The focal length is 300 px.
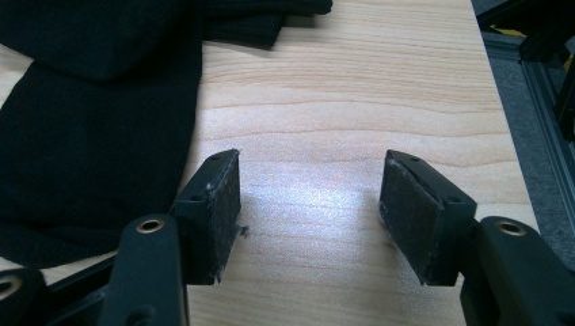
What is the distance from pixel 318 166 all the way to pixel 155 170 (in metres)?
0.063

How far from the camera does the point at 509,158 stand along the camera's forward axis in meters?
0.116

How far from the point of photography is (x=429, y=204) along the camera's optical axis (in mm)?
68

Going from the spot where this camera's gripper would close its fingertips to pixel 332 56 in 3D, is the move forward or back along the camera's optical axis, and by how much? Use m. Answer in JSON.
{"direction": "forward", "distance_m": 0.034}

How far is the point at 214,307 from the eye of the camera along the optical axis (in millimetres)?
91

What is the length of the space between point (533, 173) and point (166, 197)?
104.7cm

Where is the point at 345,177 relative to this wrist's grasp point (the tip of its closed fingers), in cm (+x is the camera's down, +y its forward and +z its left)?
(-0.1, 0.0, -1.3)

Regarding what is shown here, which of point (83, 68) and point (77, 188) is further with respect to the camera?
point (83, 68)

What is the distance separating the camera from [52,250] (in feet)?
0.324

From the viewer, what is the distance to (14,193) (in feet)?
0.356

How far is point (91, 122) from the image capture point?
125 millimetres

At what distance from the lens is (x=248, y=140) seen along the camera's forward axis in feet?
0.398

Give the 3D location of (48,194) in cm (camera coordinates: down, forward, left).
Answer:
(1.2, 10.9, 8.9)

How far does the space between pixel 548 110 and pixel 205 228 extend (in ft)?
4.097

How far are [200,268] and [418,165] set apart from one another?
6.3 cm

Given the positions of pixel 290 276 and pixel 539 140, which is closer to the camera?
pixel 290 276

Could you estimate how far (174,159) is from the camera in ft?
0.383

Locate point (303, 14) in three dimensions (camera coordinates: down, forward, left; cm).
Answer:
(-8.1, 16.0, -0.9)

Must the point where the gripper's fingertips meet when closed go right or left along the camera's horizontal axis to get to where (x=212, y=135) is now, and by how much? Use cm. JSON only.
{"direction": "left", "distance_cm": 4.0}

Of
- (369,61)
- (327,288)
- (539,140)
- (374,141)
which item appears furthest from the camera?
(539,140)

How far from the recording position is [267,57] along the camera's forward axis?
14.6 cm

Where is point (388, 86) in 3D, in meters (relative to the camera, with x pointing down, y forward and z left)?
(-0.035, 0.136, -0.047)

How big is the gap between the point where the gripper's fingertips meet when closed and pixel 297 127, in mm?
25

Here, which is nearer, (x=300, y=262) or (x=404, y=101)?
(x=300, y=262)

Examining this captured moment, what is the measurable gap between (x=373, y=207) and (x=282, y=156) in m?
0.039

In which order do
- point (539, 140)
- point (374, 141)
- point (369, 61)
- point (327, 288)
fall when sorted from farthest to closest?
1. point (539, 140)
2. point (369, 61)
3. point (374, 141)
4. point (327, 288)

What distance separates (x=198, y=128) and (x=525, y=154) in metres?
1.057
